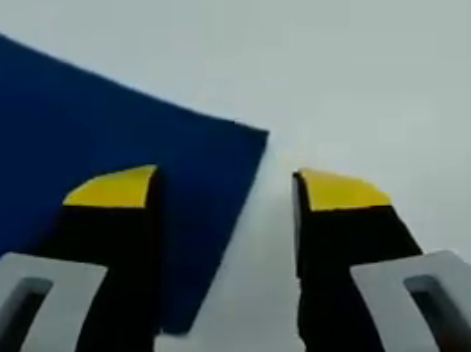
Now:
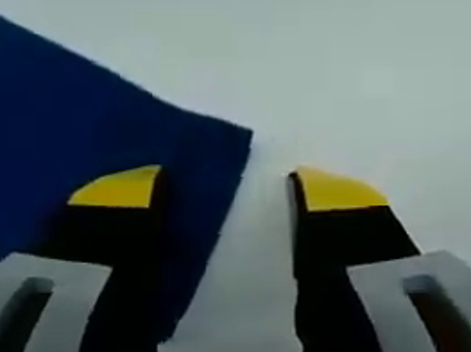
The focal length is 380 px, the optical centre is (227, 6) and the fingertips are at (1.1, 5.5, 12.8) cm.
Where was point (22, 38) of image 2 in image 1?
[25, 55]
